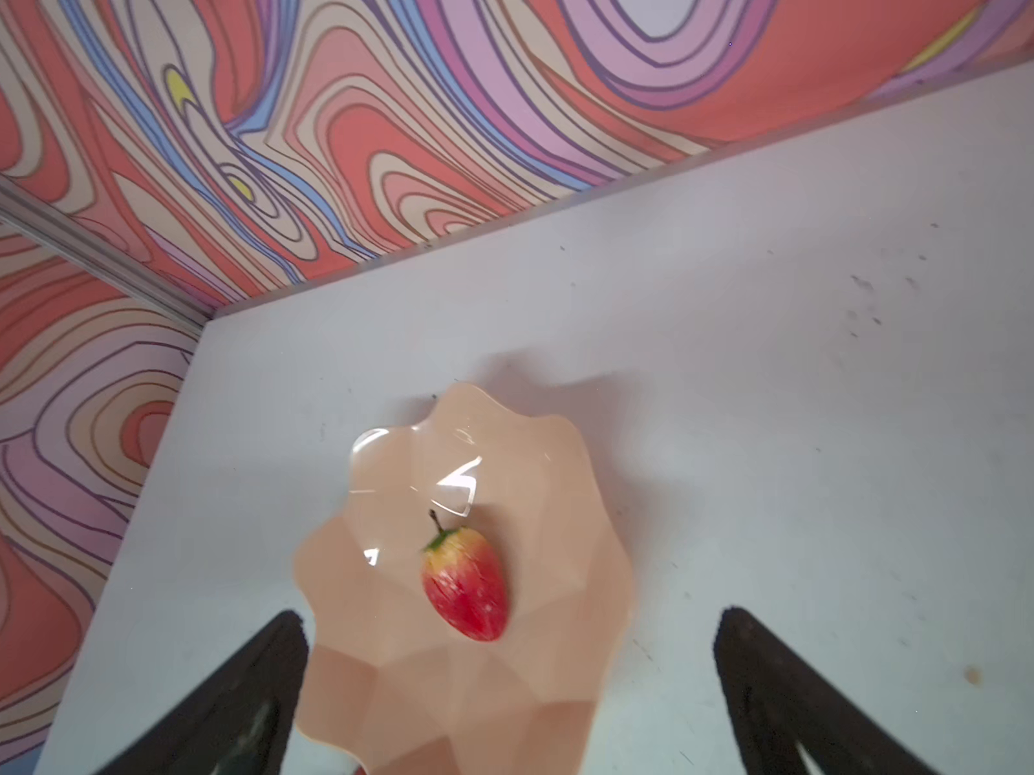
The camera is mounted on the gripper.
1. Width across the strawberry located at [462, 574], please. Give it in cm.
The width of the strawberry located at [462, 574] is 5.4 cm.
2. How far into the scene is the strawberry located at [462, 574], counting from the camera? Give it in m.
The distance from the camera to the strawberry located at [462, 574] is 0.294 m.
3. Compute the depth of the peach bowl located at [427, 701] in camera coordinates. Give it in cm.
The camera sees the peach bowl located at [427, 701] at a depth of 29.7 cm.
